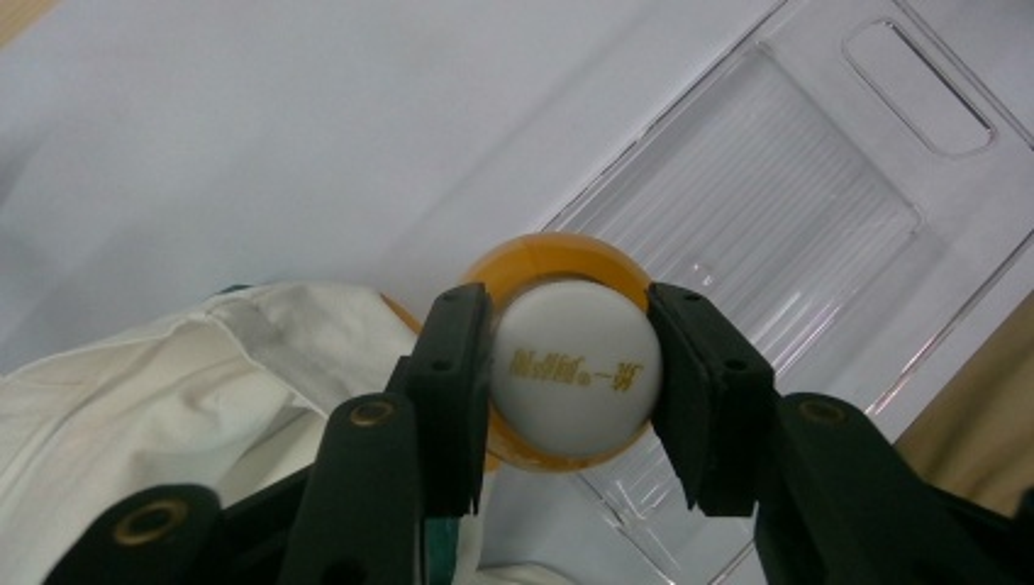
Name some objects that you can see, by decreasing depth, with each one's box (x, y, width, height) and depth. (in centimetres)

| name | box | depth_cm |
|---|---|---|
| brown cardboard box | [897, 295, 137, 222] | 41.3 |
| clear plastic tray | [546, 0, 488, 583] | 31.0 |
| white cloth bag | [0, 285, 415, 300] | 20.6 |

